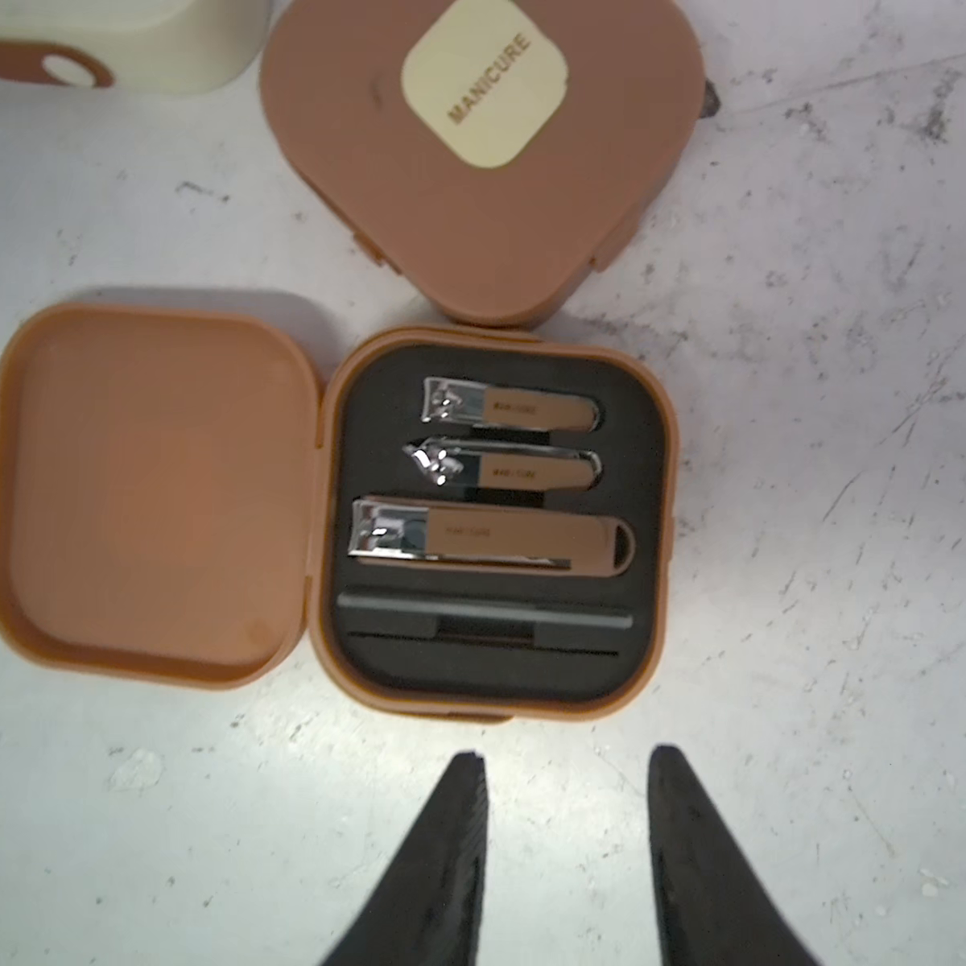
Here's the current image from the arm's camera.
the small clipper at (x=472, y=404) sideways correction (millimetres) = 29 left
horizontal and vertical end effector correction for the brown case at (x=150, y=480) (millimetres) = 132 left and 9 up
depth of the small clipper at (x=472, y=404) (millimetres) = 166
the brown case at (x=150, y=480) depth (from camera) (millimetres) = 171
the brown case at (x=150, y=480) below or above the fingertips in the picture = above
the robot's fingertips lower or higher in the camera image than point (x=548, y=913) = higher
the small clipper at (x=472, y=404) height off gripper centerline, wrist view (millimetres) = 31 up
